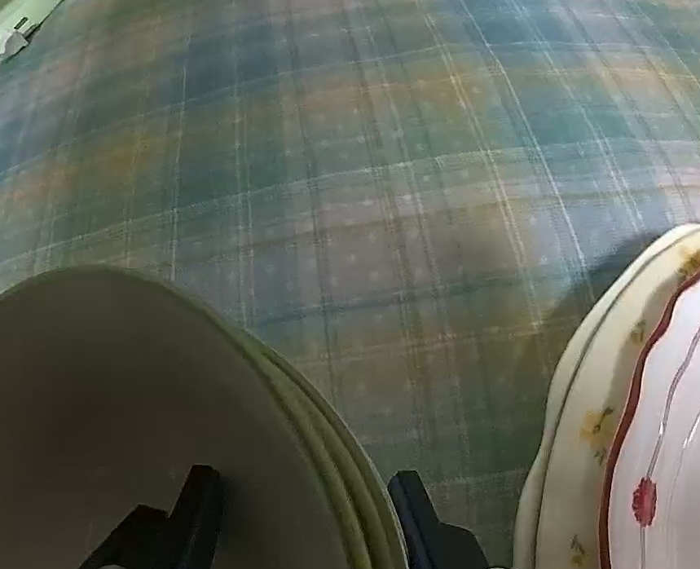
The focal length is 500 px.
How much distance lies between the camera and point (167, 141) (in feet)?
0.775

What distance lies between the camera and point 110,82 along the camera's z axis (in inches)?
10.58

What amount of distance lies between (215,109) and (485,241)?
0.148 meters

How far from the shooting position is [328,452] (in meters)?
0.073

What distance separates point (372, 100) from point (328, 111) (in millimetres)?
21

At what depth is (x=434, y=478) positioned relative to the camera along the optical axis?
15.7 centimetres

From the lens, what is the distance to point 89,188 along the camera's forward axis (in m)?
0.232

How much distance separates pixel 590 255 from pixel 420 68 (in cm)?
12.3

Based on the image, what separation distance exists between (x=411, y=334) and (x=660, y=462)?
97mm

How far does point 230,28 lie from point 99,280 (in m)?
0.243

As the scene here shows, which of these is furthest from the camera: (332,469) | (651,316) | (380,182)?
(380,182)

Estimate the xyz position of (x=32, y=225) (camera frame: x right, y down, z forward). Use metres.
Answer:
(-0.167, -0.037, 0.229)

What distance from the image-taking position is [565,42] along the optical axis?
23.5 cm

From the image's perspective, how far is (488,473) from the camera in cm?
15.5

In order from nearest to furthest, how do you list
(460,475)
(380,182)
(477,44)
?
1. (460,475)
2. (380,182)
3. (477,44)

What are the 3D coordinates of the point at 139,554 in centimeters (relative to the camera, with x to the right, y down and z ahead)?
(-3.7, 4.7, 7.4)

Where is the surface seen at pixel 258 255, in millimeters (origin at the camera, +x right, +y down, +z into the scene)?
(-36, -12, 200)

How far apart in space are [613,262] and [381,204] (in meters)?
0.096

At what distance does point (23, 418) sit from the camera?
10.1 cm

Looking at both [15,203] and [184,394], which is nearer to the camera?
[184,394]

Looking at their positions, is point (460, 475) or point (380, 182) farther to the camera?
point (380, 182)

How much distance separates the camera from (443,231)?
0.194m

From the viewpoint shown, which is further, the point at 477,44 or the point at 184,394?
the point at 477,44
